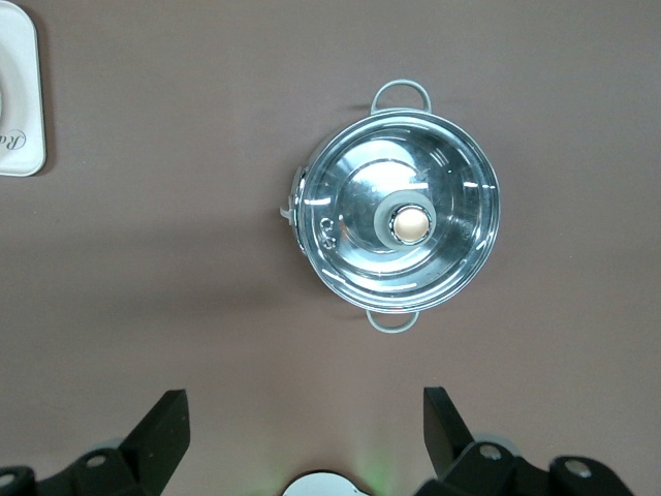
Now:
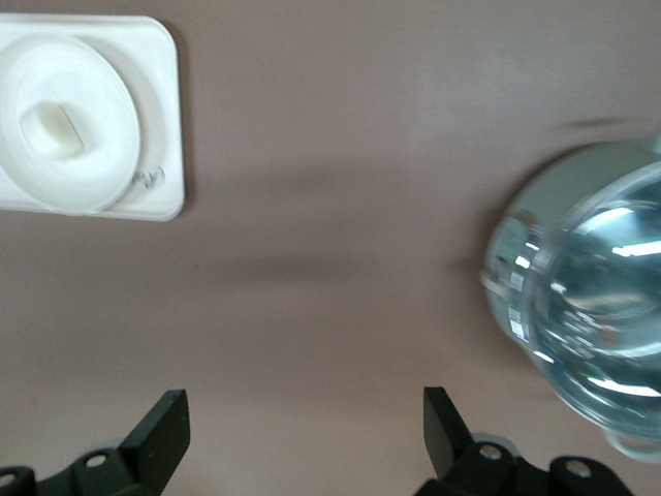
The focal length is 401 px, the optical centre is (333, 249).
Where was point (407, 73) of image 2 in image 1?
[229, 64]
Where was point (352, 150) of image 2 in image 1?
[190, 121]
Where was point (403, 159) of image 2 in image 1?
[229, 129]
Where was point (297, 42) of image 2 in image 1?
[142, 35]
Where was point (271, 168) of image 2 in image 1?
[123, 135]
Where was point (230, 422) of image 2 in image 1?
[92, 365]
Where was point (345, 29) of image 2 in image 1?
[180, 28]
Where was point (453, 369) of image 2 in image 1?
[281, 299]
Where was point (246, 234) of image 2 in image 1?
[103, 189]
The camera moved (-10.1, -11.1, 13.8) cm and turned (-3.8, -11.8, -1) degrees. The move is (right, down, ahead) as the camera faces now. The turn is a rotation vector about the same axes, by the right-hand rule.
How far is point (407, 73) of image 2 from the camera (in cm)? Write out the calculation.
Match in image 1: (229, 64)
Lens distortion: small
With the camera's turn undone = (229, 64) rotated by (3.8, 11.8, 1) degrees = (315, 36)
Shift in x = 315 - 407 = -92 px
Pixels from centre = 315 - 333 = -18 px
Depth = (focal length × move right - pixels from centre × move ahead) / shift = (401 × (-10.1) - (-18) × 13.8) / (-92) = (-4050.1 - (-248.4)) / (-92) = -3801.7 / (-92) = 41.3 cm
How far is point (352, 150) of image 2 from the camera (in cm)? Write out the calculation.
Match in image 1: (190, 121)
Lens distortion: small
With the camera's turn undone = (190, 121) rotated by (3.8, 11.8, 1) degrees = (278, 96)
Shift in x = 278 - 352 = -74 px
Pixels from centre = 278 - 333 = -55 px
Depth = (focal length × move right - pixels from centre × move ahead) / shift = (401 × (-10.1) - (-55) × 13.8) / (-74) = (-4050.1 - (-759)) / (-74) = -3291.1 / (-74) = 44.5 cm
